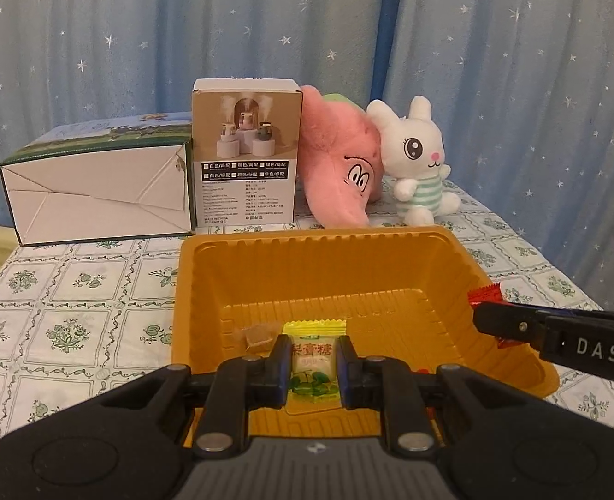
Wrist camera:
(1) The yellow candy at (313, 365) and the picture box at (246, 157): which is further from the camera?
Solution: The picture box.
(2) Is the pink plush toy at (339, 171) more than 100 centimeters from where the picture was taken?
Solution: Nope.
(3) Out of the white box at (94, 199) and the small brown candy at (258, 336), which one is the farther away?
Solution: The white box.
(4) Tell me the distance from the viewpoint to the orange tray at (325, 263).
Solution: 32.6 centimeters.
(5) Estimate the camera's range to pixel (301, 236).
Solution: 31.1 centimeters.
